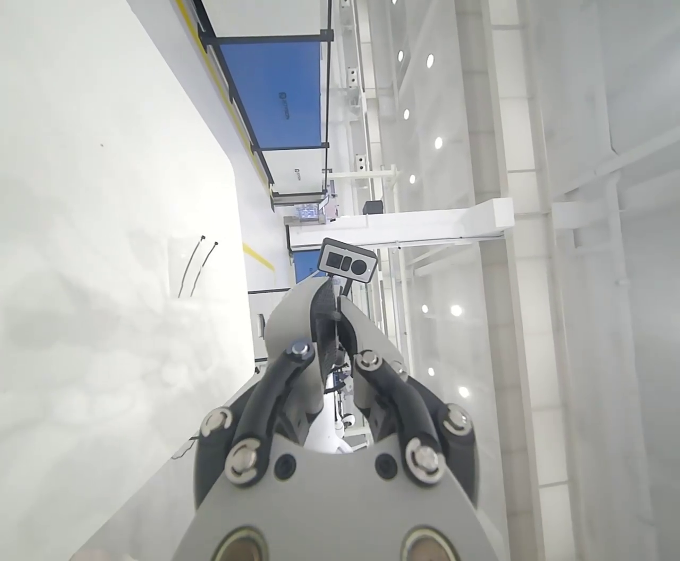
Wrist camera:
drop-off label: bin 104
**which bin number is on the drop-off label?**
Bin 104

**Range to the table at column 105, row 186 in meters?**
0.25 m

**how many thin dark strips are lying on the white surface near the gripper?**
There are two thin dark strips on it.

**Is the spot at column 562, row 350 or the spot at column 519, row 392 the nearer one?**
the spot at column 562, row 350

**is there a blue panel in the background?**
Yes, there's a blue panel in a dark frame near the top.

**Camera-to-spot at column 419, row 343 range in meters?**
4.59 m

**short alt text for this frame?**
Robot gripper beside a white surface, sideways indoor view

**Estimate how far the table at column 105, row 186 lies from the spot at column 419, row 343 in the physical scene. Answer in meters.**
4.82 m

